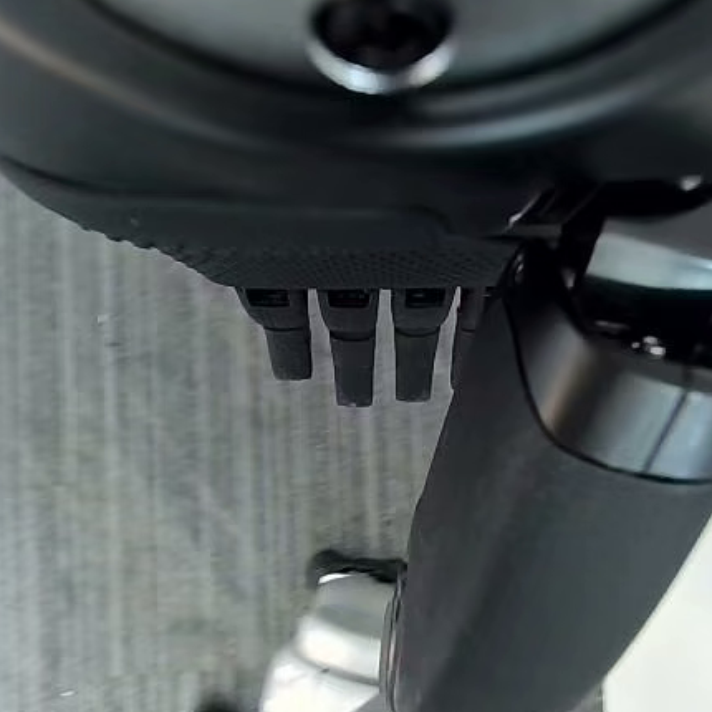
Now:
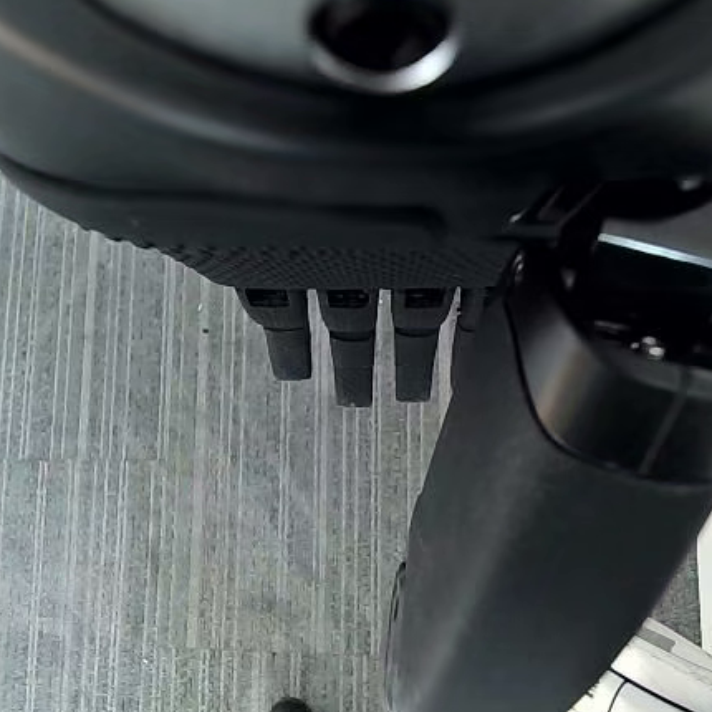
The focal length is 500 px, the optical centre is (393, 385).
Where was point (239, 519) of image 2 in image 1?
[159, 541]
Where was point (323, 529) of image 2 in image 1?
[250, 546]
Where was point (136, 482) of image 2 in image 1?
[42, 510]
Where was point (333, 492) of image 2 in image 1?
[259, 508]
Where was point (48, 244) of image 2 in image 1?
out of view
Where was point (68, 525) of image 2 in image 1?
out of view
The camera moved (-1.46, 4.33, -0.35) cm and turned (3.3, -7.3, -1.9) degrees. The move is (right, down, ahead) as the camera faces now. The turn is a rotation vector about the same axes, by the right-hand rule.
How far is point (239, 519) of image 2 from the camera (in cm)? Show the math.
Same point in image 1: (159, 541)
Lens distortion: small
Corrected for the turn = (159, 541) rotated by (-3.3, 7.3, 1.9) degrees = (224, 558)
Disparity in y = 558 - 519 = 39 px
Pixels from centre = 558 - 385 = 173 px
Depth = (focal length * move down - pixels from centre * move ahead) / disparity = (500 * 4.33 - 173 * (-0.35)) / 39 = (2165 - (-60.55)) / 39 = 2225.55 / 39 = 57.1 cm
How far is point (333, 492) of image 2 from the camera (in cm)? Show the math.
Same point in image 1: (259, 508)
Lens distortion: small
Corrected for the turn = (259, 508) rotated by (-3.3, 7.3, 1.9) degrees = (319, 532)
Disparity in y = 532 - 492 = 40 px
Pixels from centre = 532 - 385 = 147 px
Depth = (focal length * move down - pixels from centre * move ahead) / disparity = (500 * 4.33 - 147 * (-0.35)) / 40 = (2165 - (-51.45)) / 40 = 2216.45 / 40 = 55.4 cm
